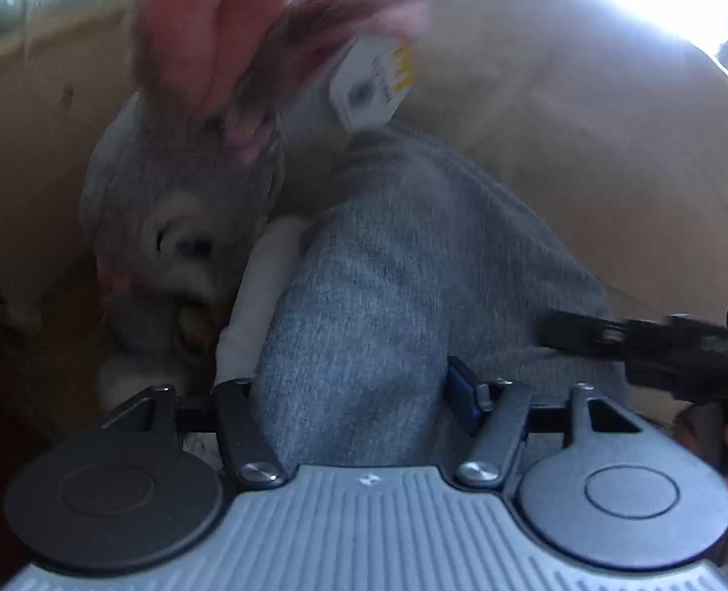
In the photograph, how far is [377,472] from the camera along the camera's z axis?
0.213 feet

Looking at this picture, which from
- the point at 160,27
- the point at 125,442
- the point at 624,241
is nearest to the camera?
the point at 125,442

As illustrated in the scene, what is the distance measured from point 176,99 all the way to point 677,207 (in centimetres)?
52.5

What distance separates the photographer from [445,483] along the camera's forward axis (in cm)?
6.2

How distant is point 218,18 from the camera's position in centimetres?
14.8

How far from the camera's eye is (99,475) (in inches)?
2.10

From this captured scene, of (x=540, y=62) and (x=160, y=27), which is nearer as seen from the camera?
(x=160, y=27)

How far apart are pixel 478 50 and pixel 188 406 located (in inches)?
16.09

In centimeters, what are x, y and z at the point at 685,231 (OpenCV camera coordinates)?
(41.6, -8.4, 35.1)

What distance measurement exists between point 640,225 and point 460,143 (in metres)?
0.251

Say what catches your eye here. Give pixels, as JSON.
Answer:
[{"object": "folded grey knit garment", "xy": [388, 298]}, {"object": "paper tag", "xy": [372, 83]}]

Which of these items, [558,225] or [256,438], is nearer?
[256,438]

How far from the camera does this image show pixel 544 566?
1.58 inches

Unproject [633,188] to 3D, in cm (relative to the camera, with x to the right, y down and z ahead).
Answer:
(31.8, -12.8, 34.9)

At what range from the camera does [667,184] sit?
1.084ft

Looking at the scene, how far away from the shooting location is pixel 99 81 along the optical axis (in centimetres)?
32.1

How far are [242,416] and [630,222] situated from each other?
1.555 ft

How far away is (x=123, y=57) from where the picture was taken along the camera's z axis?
340mm
